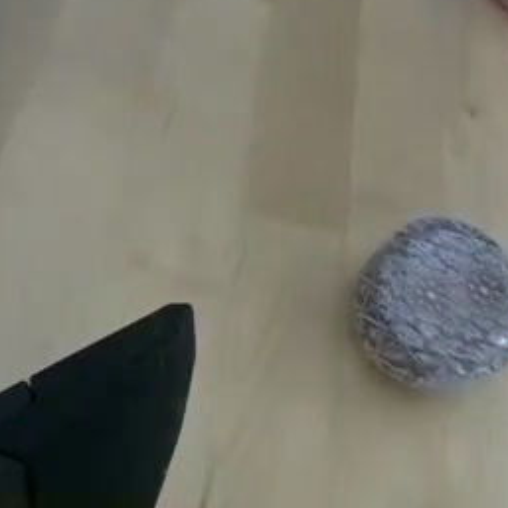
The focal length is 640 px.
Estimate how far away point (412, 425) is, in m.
0.25
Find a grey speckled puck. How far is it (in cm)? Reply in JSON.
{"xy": [443, 299], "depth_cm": 23.5}
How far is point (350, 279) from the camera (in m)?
0.27
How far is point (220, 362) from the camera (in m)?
0.24
